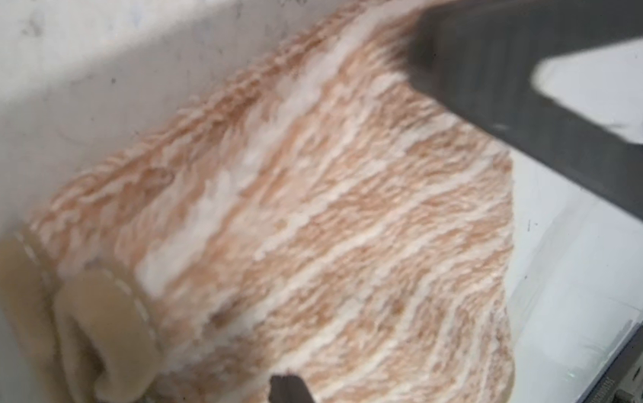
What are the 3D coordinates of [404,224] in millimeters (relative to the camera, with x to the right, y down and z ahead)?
(16, 4, 125)

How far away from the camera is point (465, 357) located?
6.40 inches

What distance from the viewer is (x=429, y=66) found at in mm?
109

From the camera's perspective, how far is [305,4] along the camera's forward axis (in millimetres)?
107

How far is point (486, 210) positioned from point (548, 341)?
0.209 meters

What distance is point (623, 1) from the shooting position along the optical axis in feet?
0.292

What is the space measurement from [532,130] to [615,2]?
0.022 meters

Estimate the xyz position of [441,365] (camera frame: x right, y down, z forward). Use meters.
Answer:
(0.028, 0.038, 0.156)

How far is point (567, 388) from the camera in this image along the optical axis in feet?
1.294

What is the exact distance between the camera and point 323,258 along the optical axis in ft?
0.363

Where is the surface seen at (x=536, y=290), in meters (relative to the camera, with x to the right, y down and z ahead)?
(0.095, 0.035, 0.289)

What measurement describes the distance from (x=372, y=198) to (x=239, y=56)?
0.130ft

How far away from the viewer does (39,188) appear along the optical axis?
0.076 meters

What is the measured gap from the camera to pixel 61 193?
0.078 m

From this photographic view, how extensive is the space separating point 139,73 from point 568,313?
0.319 meters

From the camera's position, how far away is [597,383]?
457 mm
